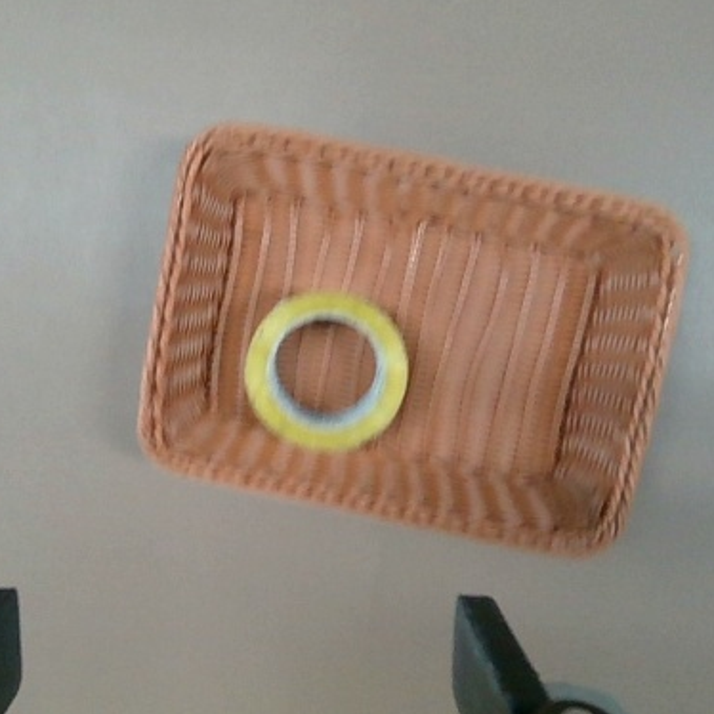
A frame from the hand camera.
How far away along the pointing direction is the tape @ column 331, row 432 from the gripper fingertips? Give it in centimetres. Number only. 38.4
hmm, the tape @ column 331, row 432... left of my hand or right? right
